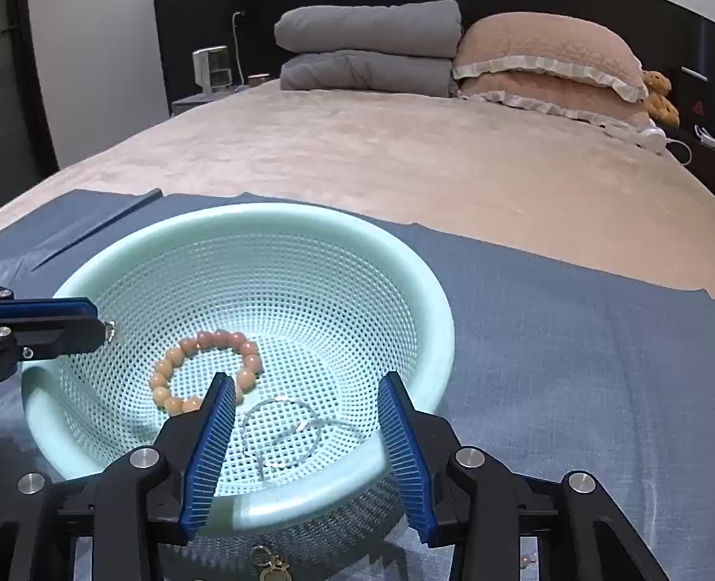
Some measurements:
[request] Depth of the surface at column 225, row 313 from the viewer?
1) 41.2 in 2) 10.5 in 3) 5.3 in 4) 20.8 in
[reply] 2)
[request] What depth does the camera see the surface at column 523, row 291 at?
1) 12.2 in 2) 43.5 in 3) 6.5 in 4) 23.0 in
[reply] 1)
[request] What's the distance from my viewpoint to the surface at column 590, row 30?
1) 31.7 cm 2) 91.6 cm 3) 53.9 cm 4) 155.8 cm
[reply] 2)
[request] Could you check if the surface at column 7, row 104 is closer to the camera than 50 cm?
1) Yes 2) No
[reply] 2)
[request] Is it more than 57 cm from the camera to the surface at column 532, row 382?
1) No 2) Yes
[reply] 1)
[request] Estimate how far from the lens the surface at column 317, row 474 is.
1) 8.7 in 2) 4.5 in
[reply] 2)
